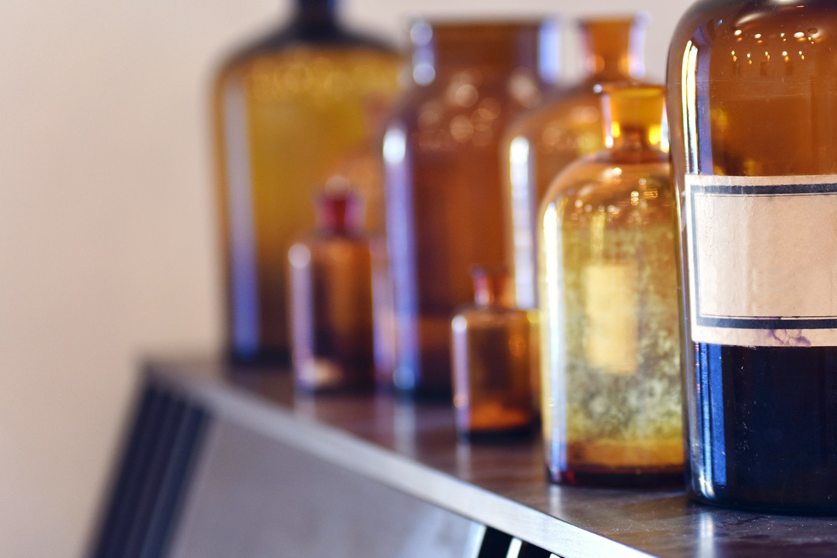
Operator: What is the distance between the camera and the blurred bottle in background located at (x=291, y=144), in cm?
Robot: Roughly 171.8 cm
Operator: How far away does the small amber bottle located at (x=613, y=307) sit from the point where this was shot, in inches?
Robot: Roughly 45.7 in
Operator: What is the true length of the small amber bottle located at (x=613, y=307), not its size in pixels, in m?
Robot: Roughly 0.204 m
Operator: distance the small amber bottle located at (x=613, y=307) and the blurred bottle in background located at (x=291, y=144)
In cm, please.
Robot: Roughly 60.8 cm
